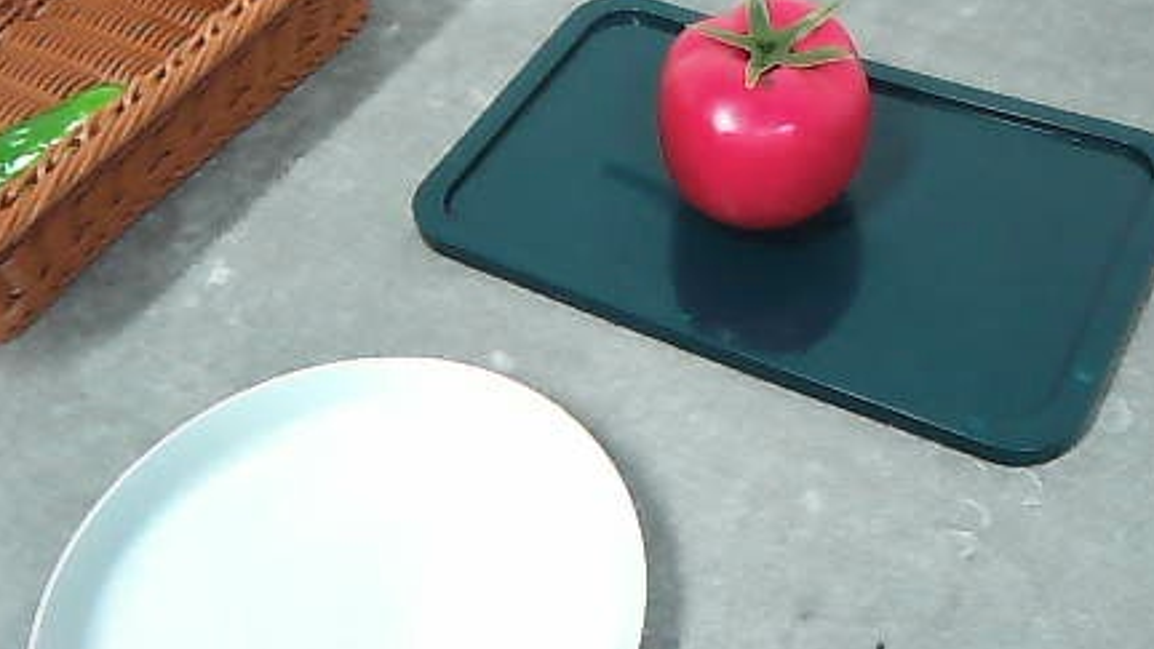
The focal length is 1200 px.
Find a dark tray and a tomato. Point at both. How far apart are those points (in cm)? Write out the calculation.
Dark tray: pixel (960, 300), depth ≈ 43.0 cm
Tomato: pixel (762, 100), depth ≈ 40.5 cm
Difference across the image ≈ 9.7 cm
Depth difference = 43.0 - 40.5 = 2.5 cm
Distance = sqrt(difference across the image^2 + depth difference^2) = sqrt(9.7^2 + 2.5^2) = 10.0 cm
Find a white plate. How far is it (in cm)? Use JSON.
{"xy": [348, 607], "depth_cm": 37.6}
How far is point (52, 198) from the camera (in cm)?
41.6
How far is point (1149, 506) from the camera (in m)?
0.382
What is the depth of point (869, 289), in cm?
43.6
